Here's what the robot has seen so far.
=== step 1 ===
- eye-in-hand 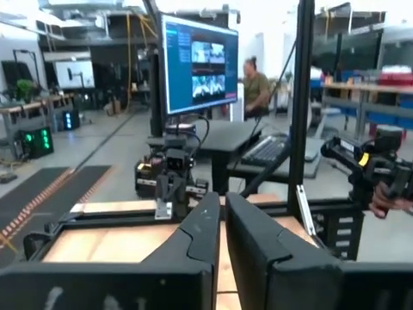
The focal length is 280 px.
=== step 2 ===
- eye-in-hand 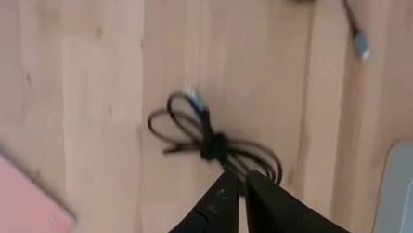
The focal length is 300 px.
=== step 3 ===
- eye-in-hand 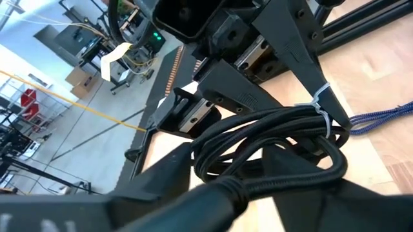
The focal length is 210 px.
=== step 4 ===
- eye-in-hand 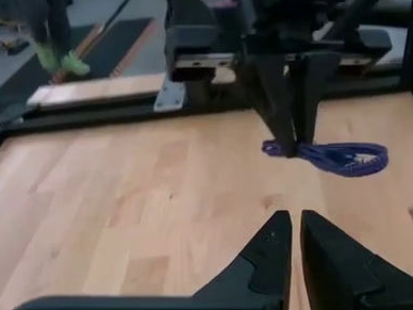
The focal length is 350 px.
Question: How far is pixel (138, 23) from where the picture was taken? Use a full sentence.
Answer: From the look of it, pixel (138, 23) is 12.0 feet from the camera.

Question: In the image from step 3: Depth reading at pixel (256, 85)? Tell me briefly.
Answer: The distance between the lens and pixel (256, 85) is 0.4 feet.

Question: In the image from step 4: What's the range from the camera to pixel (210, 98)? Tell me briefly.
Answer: The photo places pixel (210, 98) at a depth of 2.0 feet.

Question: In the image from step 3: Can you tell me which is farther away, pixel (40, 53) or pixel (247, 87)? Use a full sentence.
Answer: As for pixel (40, 53) and pixel (247, 87), the farther away is pixel (40, 53).

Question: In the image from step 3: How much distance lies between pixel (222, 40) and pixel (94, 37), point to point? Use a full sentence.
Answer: Measured in 3D, the distance from pixel (222, 40) to pixel (94, 37) is 15.7 feet.

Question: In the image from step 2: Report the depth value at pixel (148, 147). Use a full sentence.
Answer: From where the picture was taken, pixel (148, 147) is about 1.2 feet away.

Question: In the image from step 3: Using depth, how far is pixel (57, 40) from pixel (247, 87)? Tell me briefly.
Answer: Pixel (57, 40) and pixel (247, 87) sit about 15.4 feet from each other.

